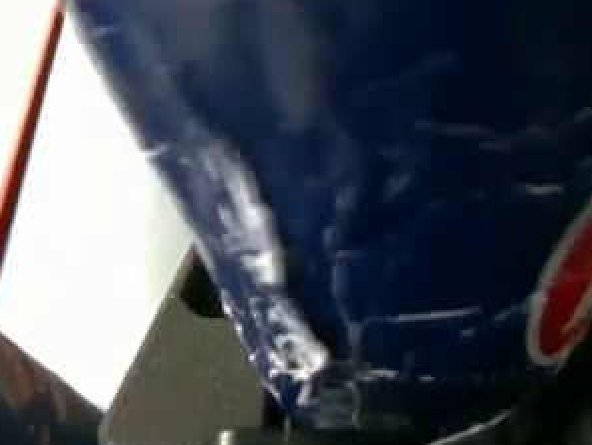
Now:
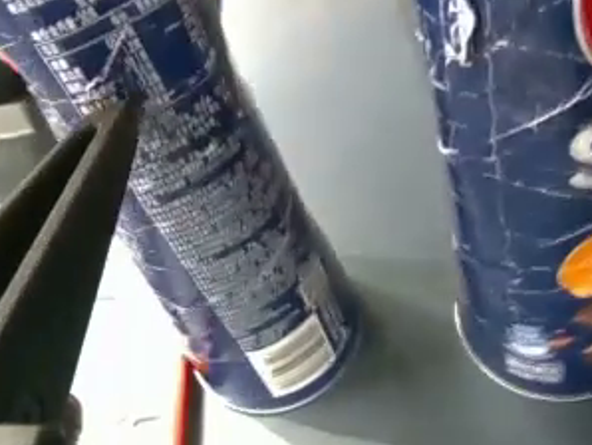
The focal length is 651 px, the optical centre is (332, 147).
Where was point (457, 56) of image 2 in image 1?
moved
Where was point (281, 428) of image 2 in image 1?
out of view
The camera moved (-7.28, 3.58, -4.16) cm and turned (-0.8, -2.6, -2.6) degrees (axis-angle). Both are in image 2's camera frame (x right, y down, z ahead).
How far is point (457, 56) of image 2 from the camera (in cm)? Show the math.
Same point in image 1: it moved, so can't triangulate
Depth ≈ 13.0 cm
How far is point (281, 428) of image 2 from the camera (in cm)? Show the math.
Same point in image 1: out of view, so can't triangulate
Depth ≈ 24.2 cm
